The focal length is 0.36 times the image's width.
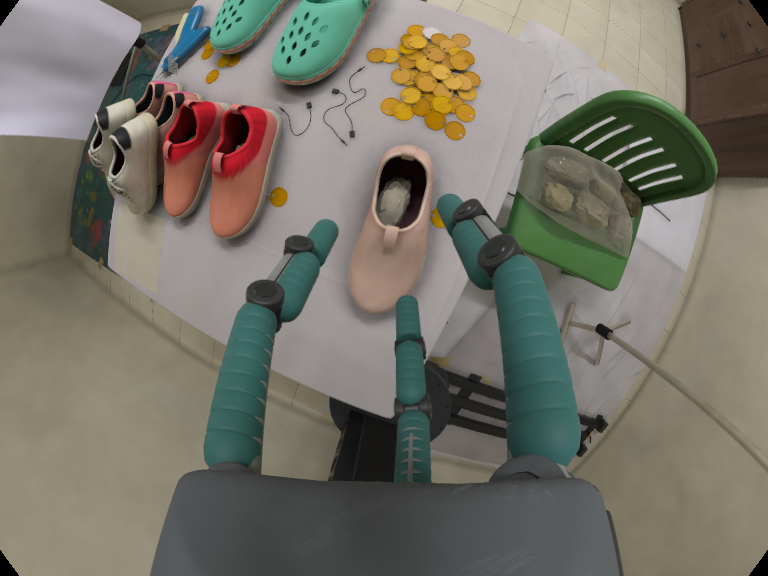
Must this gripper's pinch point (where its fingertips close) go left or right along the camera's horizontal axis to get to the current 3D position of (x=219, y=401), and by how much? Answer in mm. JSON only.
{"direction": "left", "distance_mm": 49}

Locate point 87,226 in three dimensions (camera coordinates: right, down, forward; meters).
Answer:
(-2.000, -0.415, 1.089)

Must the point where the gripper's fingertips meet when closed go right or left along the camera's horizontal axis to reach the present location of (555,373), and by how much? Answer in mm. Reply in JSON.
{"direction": "right", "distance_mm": 28}

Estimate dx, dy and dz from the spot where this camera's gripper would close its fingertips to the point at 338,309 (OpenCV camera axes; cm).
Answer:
(-7.2, 4.9, 23.7)

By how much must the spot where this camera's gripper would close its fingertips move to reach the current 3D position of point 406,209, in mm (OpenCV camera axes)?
(23, -82, 180)

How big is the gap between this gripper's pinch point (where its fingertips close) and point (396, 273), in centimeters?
16.2

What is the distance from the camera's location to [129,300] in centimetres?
118.5

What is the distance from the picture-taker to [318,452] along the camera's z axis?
105.1cm

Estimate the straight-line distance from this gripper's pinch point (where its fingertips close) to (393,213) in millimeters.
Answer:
170

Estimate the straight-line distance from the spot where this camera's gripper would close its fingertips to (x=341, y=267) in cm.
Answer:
23.1

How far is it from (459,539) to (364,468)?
0.837 metres

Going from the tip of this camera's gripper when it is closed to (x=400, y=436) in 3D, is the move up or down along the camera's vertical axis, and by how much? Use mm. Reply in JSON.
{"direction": "down", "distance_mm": 87}

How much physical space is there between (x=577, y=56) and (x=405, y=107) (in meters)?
1.236

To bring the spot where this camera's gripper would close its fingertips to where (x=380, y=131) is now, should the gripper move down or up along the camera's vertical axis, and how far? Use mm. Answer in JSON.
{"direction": "up", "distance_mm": 193}

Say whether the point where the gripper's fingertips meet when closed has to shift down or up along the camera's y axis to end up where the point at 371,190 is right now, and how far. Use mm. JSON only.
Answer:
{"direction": "up", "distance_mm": 112}

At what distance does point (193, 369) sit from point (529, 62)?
1.622 m

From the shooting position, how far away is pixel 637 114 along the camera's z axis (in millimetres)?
303

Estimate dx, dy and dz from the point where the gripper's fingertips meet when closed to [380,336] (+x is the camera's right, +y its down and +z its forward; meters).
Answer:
(-0.011, 0.090, 0.243)

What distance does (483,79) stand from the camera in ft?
1.001

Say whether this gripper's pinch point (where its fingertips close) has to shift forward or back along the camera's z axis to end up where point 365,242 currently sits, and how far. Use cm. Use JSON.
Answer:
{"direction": "forward", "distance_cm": 14.8}
